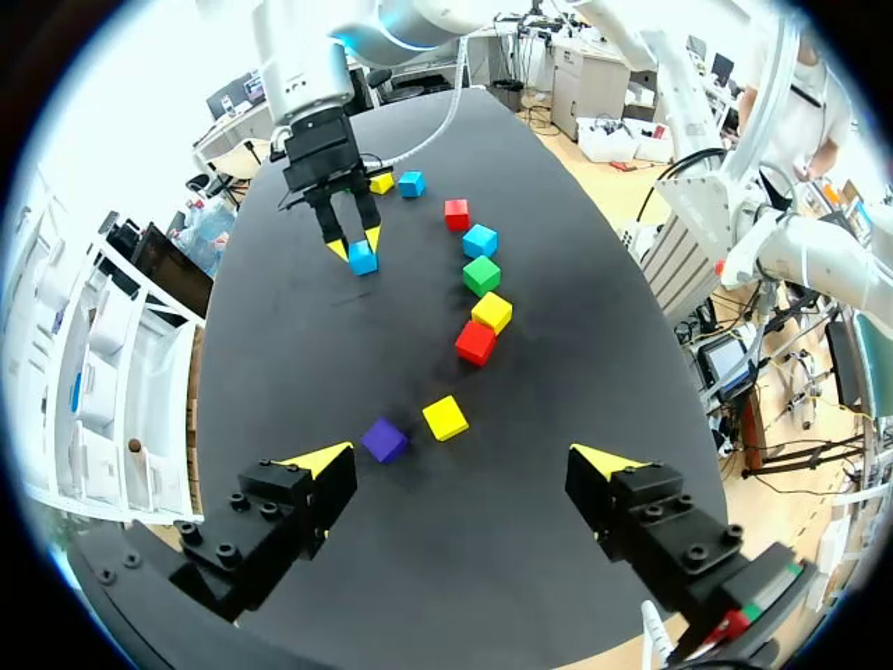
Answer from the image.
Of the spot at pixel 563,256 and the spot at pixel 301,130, the spot at pixel 563,256 is lower.
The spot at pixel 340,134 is 176 millimetres above the table.
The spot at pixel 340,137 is 173 millimetres above the table.
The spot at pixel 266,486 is 223 millimetres above the table.
